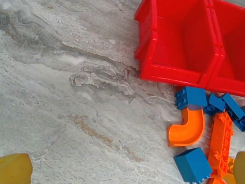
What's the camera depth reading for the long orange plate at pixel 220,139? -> 315mm.
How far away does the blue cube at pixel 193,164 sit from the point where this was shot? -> 283mm.
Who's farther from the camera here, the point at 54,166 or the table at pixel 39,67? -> The table at pixel 39,67.
